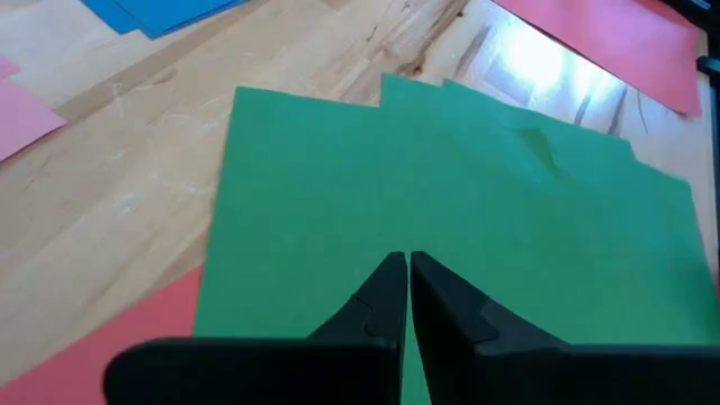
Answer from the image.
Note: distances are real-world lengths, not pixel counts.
Between pixel [231, 329] and pixel [170, 243], the distance is 5.1 cm.
Looking at pixel [170, 243] and pixel [521, 289], the one further back is pixel [521, 289].
Pixel [43, 135] has a depth from the camera of 18.0 cm.
In the real scene, pixel [621, 279] and pixel [177, 332] are separated by 27.1 cm, point to point.
Compared with pixel [177, 332], pixel [621, 279] is farther from the lens by 8.8 cm.
Pixel [231, 329] is at a depth of 16.4 cm.
